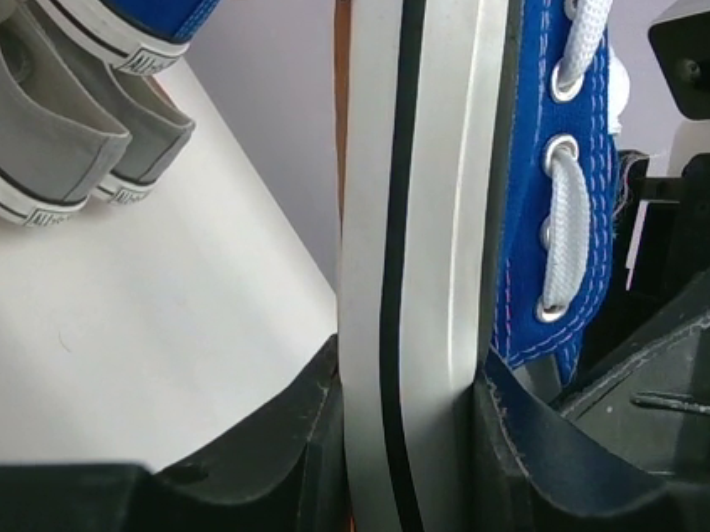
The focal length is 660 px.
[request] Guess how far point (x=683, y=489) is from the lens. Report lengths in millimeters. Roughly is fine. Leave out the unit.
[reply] 32
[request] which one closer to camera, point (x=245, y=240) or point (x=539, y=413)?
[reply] point (x=539, y=413)
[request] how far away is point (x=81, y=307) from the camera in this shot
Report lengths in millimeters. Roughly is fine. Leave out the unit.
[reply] 419
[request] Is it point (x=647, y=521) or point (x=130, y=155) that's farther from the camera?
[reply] point (x=130, y=155)
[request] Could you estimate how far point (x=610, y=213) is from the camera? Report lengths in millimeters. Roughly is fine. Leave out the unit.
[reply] 148
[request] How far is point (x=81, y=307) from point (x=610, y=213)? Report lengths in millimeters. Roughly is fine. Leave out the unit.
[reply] 356
